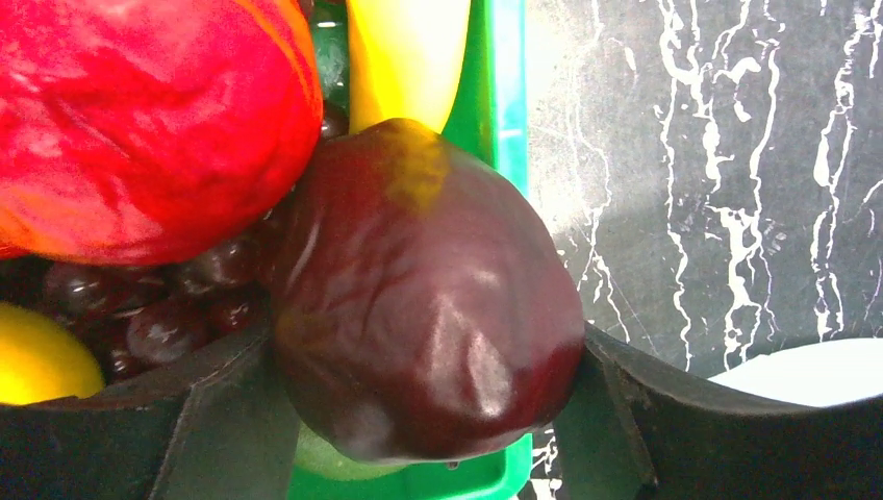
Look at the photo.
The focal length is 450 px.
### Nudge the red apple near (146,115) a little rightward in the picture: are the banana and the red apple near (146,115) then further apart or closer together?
closer together

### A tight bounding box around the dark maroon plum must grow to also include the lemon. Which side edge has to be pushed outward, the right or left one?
left

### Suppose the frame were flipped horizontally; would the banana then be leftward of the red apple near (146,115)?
yes

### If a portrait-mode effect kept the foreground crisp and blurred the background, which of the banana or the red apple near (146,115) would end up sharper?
the red apple

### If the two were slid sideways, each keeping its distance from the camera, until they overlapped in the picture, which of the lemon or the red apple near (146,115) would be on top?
the red apple

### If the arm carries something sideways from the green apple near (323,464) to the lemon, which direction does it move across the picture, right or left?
left

